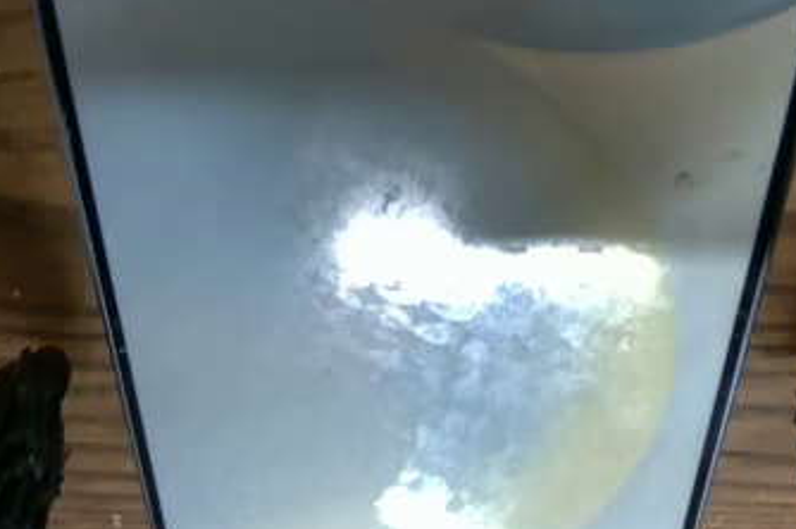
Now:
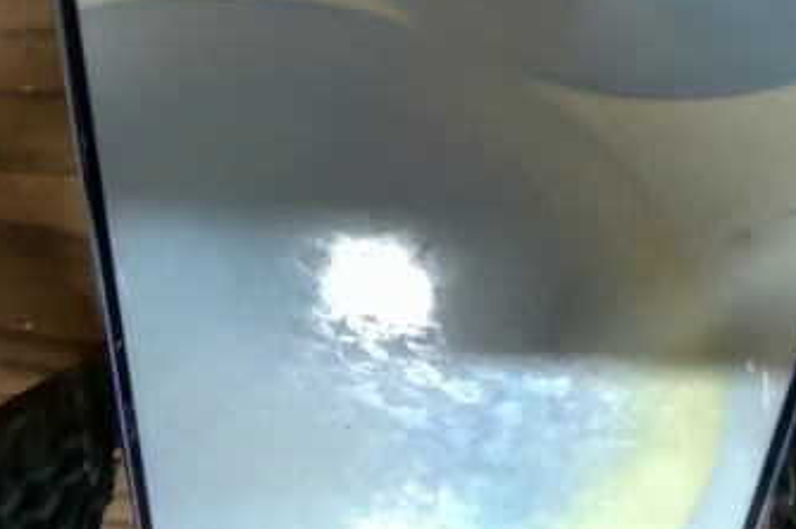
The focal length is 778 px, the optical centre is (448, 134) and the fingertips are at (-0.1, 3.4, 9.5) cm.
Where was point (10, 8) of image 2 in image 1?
out of view
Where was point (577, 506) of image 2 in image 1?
[547, 437]
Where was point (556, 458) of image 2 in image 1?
[523, 393]
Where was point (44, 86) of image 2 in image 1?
[8, 68]
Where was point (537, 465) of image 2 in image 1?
[506, 400]
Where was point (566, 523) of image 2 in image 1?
[537, 453]
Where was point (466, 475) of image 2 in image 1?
[441, 412]
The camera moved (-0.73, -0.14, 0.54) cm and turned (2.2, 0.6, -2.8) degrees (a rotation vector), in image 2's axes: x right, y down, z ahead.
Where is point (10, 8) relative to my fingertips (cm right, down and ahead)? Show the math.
In image 1: out of view, so can't triangulate
Depth by eye ≈ 7.5 cm
Right of the camera = (x - centre x) · depth / focal length = (10 - 448) · 7.5 / 778 = -4.2 cm
Down from the camera = (y - centre y) · depth / focal length = (8 - 134) · 7.5 / 778 = -1.2 cm
From the fingertips = (right, down, depth) - fingertips = (-4.2, -1.2, 7.5) - (-0.1, 3.4, 9.5) = (-4.1, -4.6, -2.0) cm
Would the fingertips close on that exact spot? no
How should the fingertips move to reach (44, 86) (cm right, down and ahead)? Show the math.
In image 1: (8, 68)
Lens distortion: small
With the camera's turn undone = (8, 68) rotated by (-2.2, -0.6, 2.8) degrees = (2, 76)
Parallax in x = 2 - 44 = -42 px
Pixels from centre = 2 - 448 = -446 px
Depth = (focal length · move right - pixels from centre · move ahead) / parallax = (778 · (-0.73) - (-446) · 0.54) / (-42) = (-567.94 - (-240.84)) / (-42) = -327.1 / (-42) = 7.8 cm
Right of the camera = (x - centre x) · depth / focal length = (44 - 448) · 7.8 / 778 = -4.1 cm
Down from the camera = (y - centre y) · depth / focal length = (86 - 134) · 7.8 / 778 = -0.5 cm
From the fingertips = (right, down, depth) - fingertips = (-4.1, -0.5, 7.8) - (-0.1, 3.4, 9.5) = (-4.0, -3.9, -1.7) cm
Would the fingertips close on that exact spot? no
